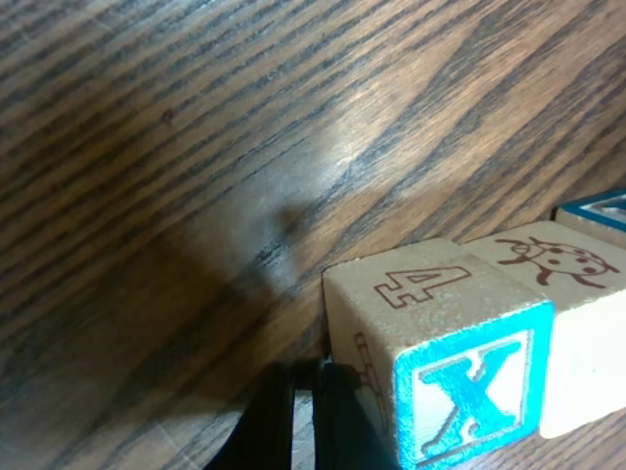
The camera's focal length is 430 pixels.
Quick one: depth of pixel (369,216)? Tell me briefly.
The camera is 89 mm from pixel (369,216).

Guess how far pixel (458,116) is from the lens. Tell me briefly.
It's roughly 87 mm from the lens.

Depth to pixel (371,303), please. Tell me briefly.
Depth: 76 mm.

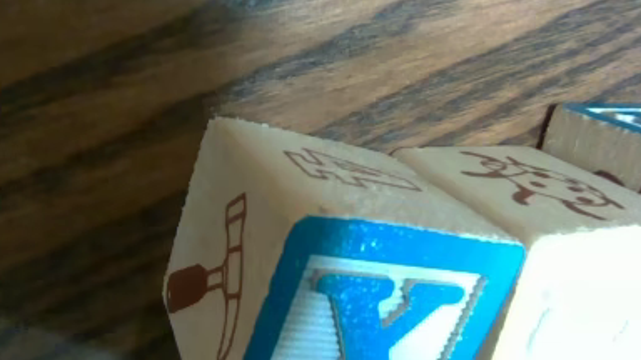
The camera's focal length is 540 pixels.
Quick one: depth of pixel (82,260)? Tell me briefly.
The camera is 72 mm from pixel (82,260).

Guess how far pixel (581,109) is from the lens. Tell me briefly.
It's roughly 93 mm from the lens.

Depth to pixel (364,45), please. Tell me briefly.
Depth: 77 mm.

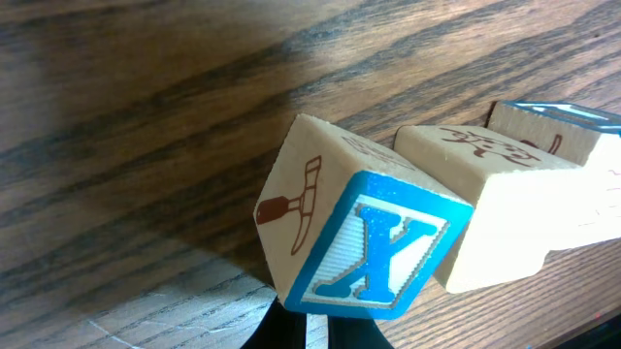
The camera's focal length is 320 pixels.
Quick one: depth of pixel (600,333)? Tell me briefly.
The camera is 192 mm from pixel (600,333).

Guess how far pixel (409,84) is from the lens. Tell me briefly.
It's roughly 78 mm from the lens.

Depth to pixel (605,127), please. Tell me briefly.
Depth: 70 mm.

